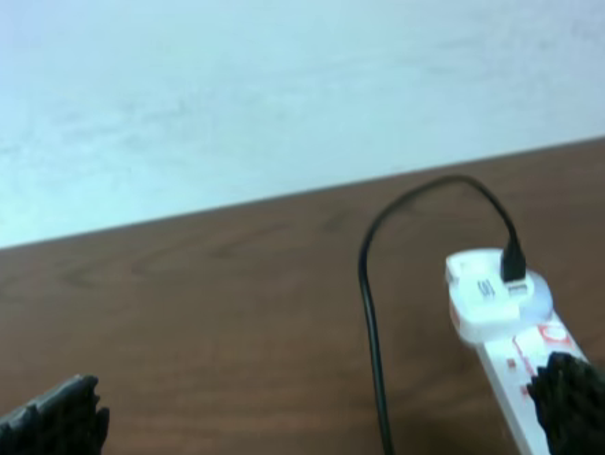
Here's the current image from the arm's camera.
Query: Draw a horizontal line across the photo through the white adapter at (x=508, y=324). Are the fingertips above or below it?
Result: In the photo, the fingertips are below the white adapter at (x=508, y=324).
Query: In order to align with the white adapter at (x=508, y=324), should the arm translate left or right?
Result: Right, that's it.
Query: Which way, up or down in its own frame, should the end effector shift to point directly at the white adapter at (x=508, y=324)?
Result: You'd move down.
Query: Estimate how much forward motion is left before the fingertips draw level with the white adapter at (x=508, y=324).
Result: Roughly 8 in.
